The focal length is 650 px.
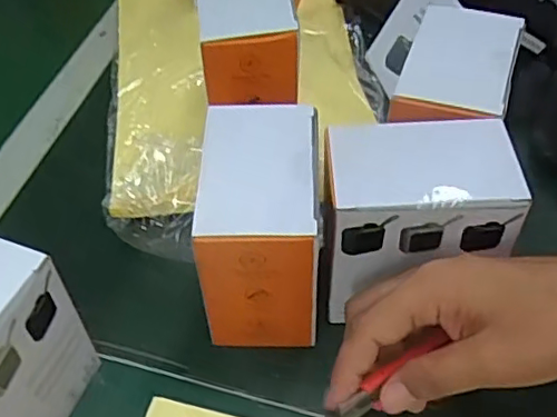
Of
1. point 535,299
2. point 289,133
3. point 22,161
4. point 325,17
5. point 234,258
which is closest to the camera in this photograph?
point 535,299

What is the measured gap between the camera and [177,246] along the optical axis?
428 mm

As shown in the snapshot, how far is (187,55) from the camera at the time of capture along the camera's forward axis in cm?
54.7

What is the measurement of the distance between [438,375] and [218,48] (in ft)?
0.753

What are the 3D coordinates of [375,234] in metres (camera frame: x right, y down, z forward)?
(0.050, 0.013, 0.337)

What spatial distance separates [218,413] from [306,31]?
328mm

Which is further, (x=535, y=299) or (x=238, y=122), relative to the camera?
(x=238, y=122)

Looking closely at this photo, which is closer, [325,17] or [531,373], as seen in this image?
[531,373]

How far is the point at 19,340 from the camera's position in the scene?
301mm

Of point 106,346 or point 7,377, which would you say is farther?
point 106,346

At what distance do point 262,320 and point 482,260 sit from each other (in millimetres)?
131

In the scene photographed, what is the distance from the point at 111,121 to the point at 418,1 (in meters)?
0.257

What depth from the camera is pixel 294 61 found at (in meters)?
0.409

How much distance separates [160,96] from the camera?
53.6 centimetres

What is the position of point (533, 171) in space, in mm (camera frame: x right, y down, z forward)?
(183, -26, 474)

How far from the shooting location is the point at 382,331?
304 millimetres

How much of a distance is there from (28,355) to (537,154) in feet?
1.204

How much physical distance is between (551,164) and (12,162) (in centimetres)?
40.5

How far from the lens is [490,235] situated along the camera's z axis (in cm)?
33.8

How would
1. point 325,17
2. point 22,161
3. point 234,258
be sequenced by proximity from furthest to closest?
point 325,17 > point 22,161 > point 234,258

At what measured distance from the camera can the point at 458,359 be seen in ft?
0.991

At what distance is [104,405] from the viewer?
1.236 feet

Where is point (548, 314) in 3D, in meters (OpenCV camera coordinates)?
(0.118, 0.046, 0.286)
